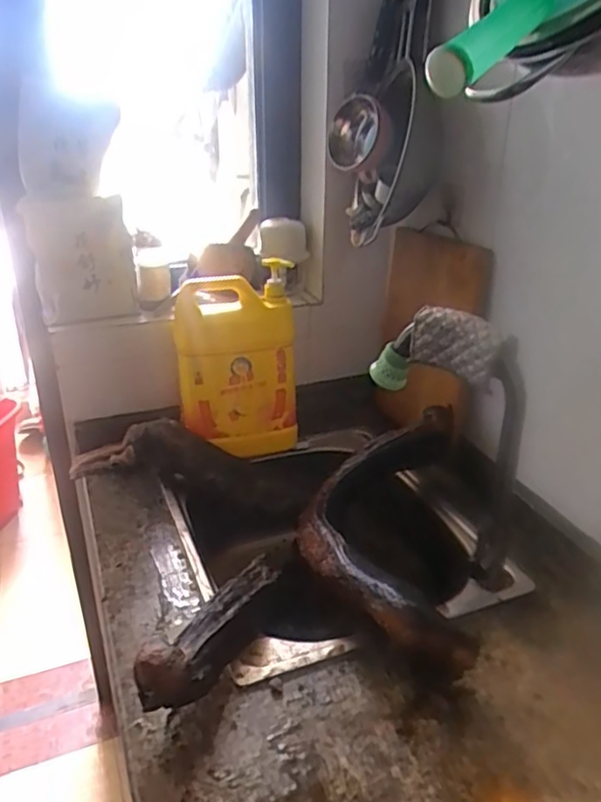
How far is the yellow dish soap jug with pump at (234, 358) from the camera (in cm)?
103.2
